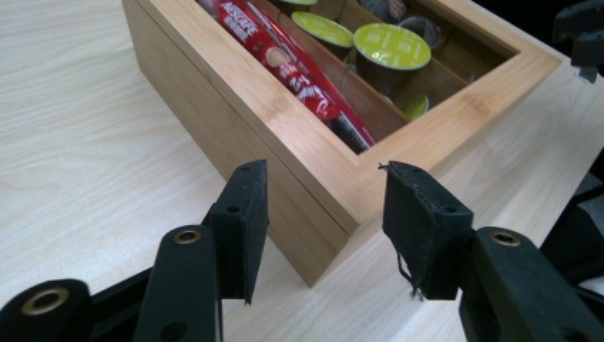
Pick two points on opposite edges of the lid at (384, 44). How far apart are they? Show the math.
Physical size ≈ 5.4 cm
Edges: (353, 37), (430, 56)
Size in the image = sqrt((430 - 353)^2 + (56 - 37)^2) = 79 px
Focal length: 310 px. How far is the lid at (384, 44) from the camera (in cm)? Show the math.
Depth = focal length * physical size / size in the image = 310 * 5.4 / 79 = 21.2 cm
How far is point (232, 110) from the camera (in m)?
0.157
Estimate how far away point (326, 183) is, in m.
0.127
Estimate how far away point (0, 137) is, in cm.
20.5
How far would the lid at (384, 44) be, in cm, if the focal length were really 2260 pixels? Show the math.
Depth = focal length * physical size / size in the image = 2260 * 5.4 / 79 = 154.5 cm
